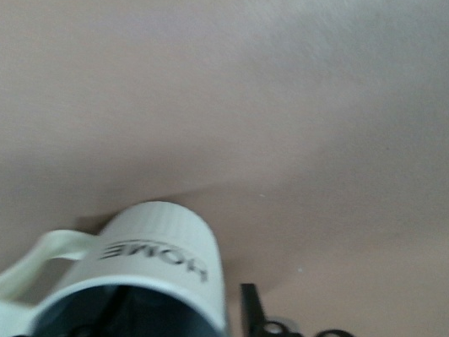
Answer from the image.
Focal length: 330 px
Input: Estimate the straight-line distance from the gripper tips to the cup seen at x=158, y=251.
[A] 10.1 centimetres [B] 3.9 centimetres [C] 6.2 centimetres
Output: B
